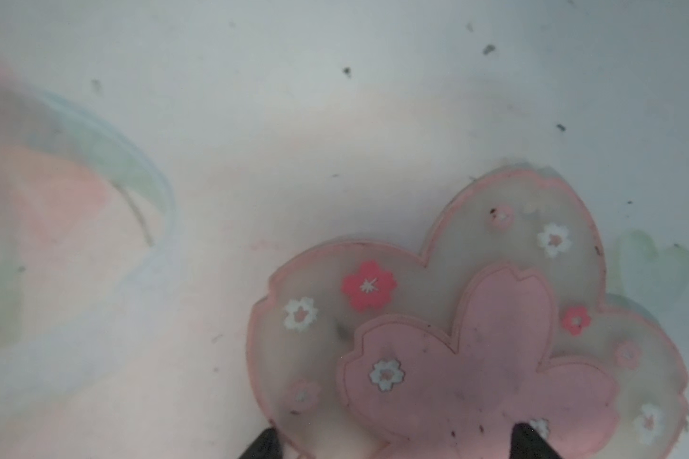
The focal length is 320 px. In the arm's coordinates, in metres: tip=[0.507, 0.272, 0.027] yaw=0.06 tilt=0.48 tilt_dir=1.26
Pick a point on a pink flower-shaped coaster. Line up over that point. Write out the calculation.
Pink flower-shaped coaster: at (405, 352)
Where the gripper would land: (387, 427)
Gap right in the picture ≈ 0.006 m
Gap up in the picture ≈ 0.022 m
Picture right, in the arm's axes = (cos(yaw), sin(yaw)) = (cos(0.06), sin(0.06)) = (0.998, 0.060)
Picture up, in the arm's axes = (-sin(yaw), cos(yaw)) = (-0.060, 0.998)
Move = gap right × picture right + gap up × picture up = 0.006 × (0.998, 0.060) + 0.022 × (-0.060, 0.998) = (0.005, 0.022) m
Target = tip + move = (0.507, 0.272) + (0.005, 0.022) = (0.512, 0.294) m
Length of the move = √(0.005² + 0.022²) = 0.023 m
Lined up already (within 0.02 m)? 0.023 ≥ 0.02, so no
